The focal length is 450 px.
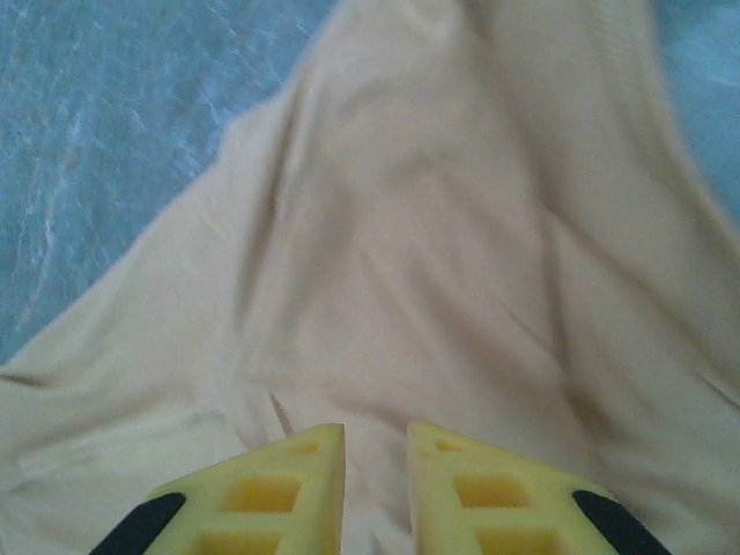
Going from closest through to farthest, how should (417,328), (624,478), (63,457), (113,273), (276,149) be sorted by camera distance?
(624,478), (417,328), (276,149), (113,273), (63,457)

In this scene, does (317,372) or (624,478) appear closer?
(624,478)

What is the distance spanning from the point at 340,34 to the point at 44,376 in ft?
1.08

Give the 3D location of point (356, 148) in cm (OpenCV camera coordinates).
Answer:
(-0.7, -5.0, 18.0)

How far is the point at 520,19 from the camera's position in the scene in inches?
5.68

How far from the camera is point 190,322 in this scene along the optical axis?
0.24m

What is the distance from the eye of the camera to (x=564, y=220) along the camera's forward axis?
144mm

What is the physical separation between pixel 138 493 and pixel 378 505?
0.18m

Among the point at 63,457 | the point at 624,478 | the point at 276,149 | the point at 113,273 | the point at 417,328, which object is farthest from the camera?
the point at 63,457

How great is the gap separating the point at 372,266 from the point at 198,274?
106mm

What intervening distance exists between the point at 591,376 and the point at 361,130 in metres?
0.12

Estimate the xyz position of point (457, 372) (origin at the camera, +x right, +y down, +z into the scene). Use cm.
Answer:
(3.1, 3.7, 16.9)

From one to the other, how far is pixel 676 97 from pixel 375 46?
10.3 cm

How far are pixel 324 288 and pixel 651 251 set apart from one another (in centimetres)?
12.2

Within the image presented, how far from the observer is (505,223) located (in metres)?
0.15

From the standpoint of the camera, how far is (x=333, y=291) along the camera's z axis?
0.19m

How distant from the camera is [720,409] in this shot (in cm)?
12.9

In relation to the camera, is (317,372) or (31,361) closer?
(317,372)

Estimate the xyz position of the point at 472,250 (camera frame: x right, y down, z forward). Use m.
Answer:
(0.035, -0.008, 0.161)

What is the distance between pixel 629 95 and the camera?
13.2 centimetres

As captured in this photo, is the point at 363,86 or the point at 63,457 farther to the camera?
the point at 63,457

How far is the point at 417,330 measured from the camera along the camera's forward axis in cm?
17.5

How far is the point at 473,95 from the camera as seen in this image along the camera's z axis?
155mm
